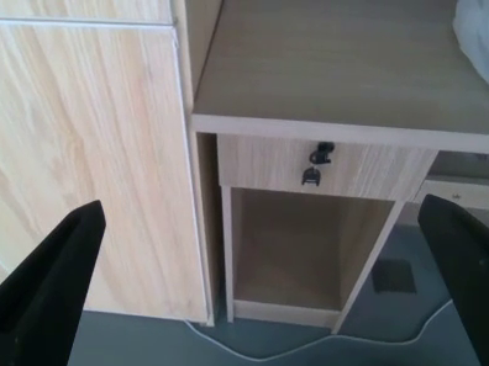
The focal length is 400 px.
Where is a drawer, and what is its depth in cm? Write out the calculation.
Location: (372, 171)
Endpoints: (218, 160), (425, 175)
Apparent span = √((425 − 218)² + (175 − 160)²) = 208 px
Actual span ≈ 29.6 cm
Depth = focal length × actual span / apparent span = 400 × 29.6 / 208 = 56.9 cm
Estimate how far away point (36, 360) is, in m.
0.088
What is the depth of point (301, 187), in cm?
61.2
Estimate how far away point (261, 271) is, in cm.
103.9
